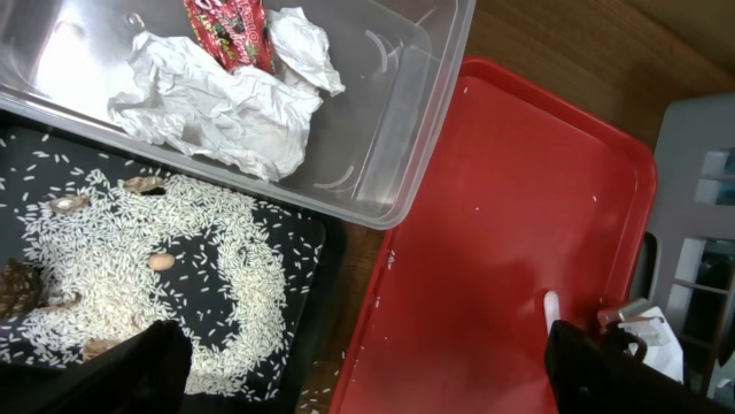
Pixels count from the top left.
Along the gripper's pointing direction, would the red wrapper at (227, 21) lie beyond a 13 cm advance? Yes.
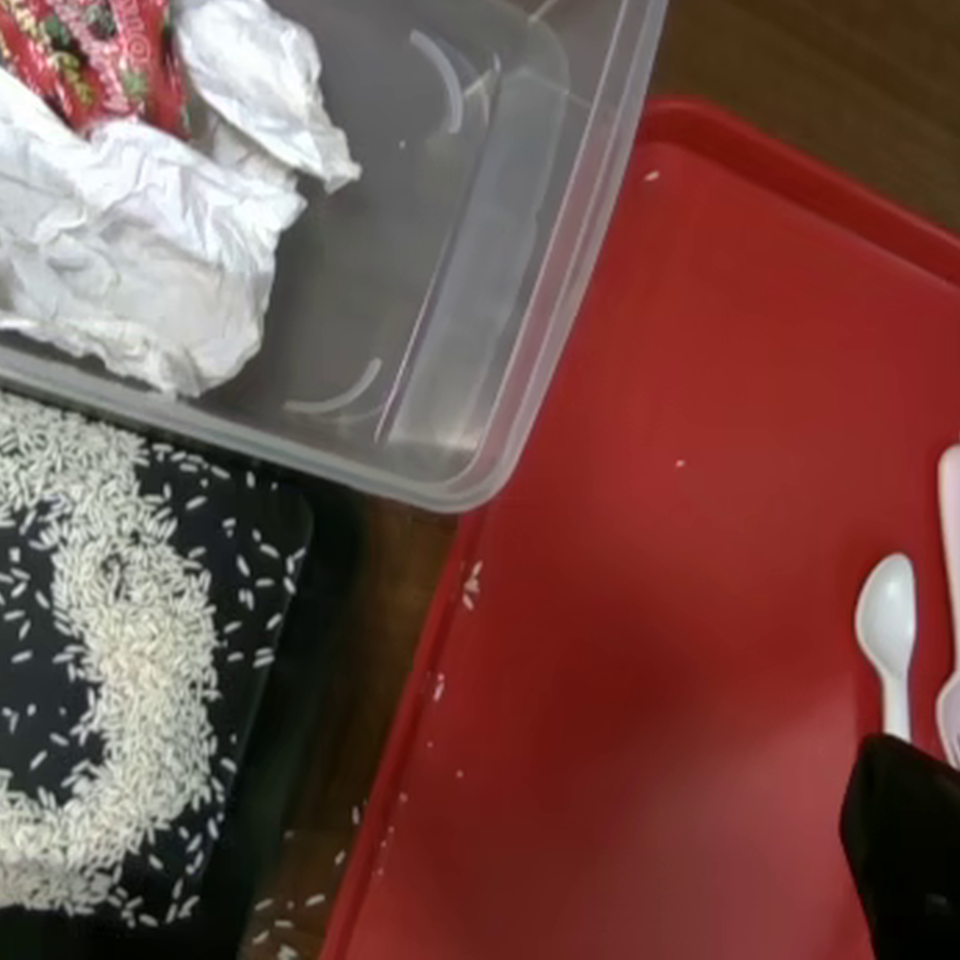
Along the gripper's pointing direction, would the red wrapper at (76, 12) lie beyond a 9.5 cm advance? Yes.
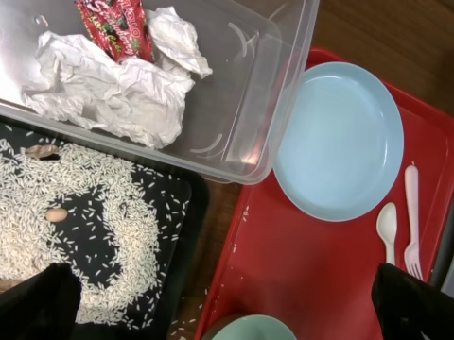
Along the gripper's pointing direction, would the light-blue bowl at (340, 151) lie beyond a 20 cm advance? Yes.
